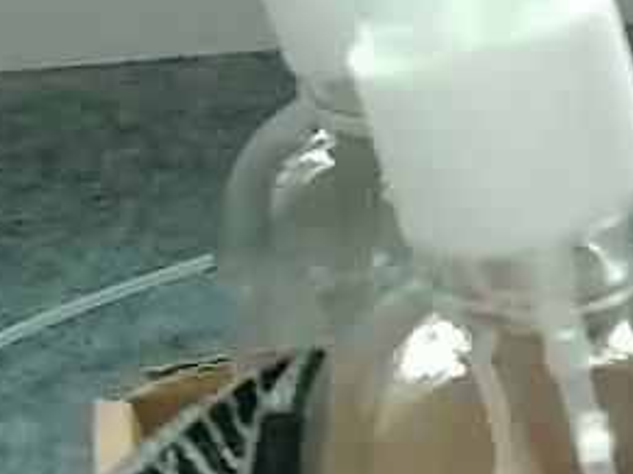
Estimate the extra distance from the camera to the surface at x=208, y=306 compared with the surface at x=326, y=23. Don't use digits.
One hundred fifty-three millimetres

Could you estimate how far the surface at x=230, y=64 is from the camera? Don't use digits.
Three hundred seventy-five millimetres

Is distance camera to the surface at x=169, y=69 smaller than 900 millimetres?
Yes

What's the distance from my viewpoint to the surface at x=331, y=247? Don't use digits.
One hundred thirty-five millimetres

